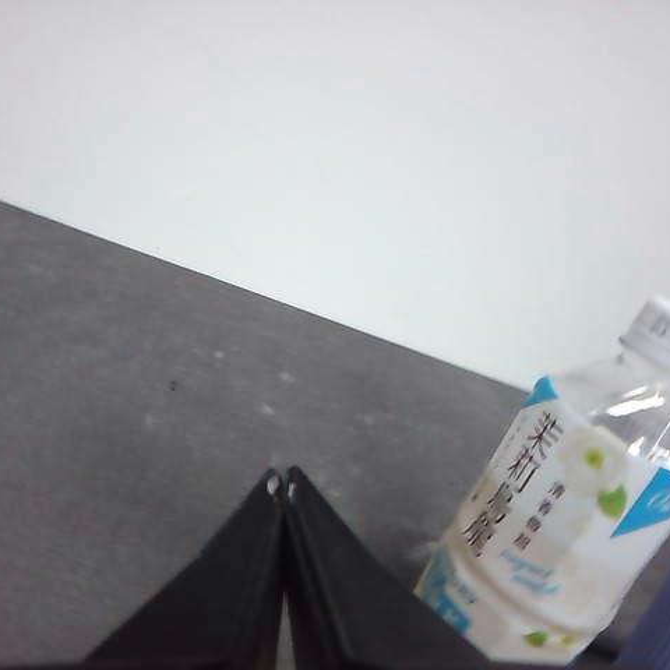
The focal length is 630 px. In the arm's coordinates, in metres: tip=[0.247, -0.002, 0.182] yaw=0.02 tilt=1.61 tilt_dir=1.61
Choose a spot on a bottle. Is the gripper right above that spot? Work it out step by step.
Bottle: pixel (602, 461)
Where the gripper would land: below the image
Error right in the image ≈ 0.107 m
Error up in the image ≈ 0.075 m
Image right, in the arm's axes = (cos(yaw), sin(yaw)) = (cos(0.02), sin(0.02)) = (1.000, 0.020)
Image up, in the arm's axes = (-sin(yaw), cos(yaw)) = (-0.020, 1.000)
Move = error right * image right + error up * image up = 0.107 * (1.000, 0.020) + 0.075 * (-0.020, 1.000) = (0.105, 0.077) m
Target = tip + move = (0.247, -0.002) + (0.105, 0.077) = (0.352, 0.075) m
Length of the move = sqrt(0.105^2 + 0.077^2) = 0.130 m
Lined up (within 0.02 m)? 0.130 >= 0.02, so no
